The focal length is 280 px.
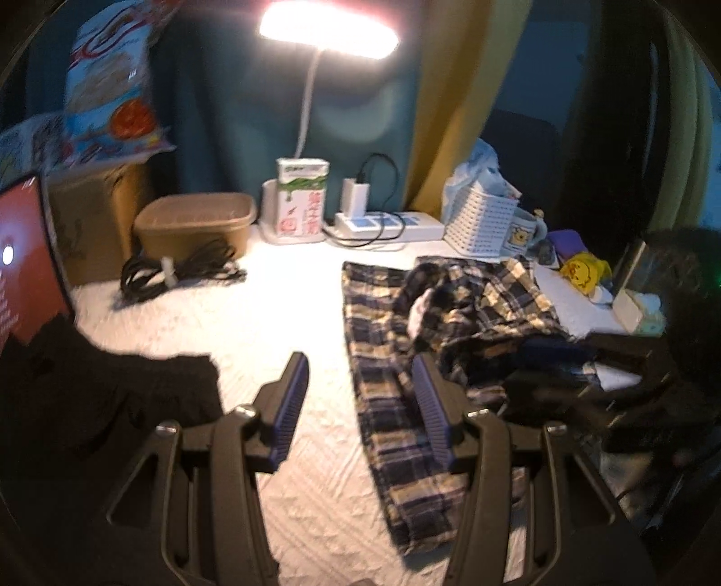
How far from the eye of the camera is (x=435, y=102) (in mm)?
350

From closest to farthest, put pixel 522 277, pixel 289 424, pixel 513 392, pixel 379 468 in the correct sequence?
1. pixel 289 424
2. pixel 513 392
3. pixel 379 468
4. pixel 522 277

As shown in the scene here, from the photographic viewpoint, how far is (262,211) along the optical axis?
39.9 centimetres

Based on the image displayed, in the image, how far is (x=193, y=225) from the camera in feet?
0.902

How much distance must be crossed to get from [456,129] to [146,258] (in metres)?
0.469

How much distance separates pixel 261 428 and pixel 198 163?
426 millimetres

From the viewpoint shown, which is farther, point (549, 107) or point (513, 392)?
point (549, 107)

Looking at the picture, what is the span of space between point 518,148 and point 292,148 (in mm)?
860

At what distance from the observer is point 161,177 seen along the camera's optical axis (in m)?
0.345

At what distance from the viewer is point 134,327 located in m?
0.203

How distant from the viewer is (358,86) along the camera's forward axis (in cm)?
29.1

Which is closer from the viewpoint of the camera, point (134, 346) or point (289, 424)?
point (289, 424)

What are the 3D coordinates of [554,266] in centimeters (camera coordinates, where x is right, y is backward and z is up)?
(39.3, -44.9, 5.1)

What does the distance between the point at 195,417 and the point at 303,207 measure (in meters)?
0.297

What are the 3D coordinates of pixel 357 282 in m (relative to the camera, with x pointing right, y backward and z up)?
(0.000, -0.301, 0.010)

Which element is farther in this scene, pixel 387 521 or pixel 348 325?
pixel 348 325

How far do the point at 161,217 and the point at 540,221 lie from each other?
66.2cm

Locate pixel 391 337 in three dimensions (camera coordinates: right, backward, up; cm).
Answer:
(3.0, -23.8, -4.0)

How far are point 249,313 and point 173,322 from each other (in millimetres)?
80

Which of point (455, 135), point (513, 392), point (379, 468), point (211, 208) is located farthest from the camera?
point (455, 135)

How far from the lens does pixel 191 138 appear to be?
1.039 feet

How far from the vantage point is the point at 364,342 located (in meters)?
0.234

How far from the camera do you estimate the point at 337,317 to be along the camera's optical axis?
0.278 metres
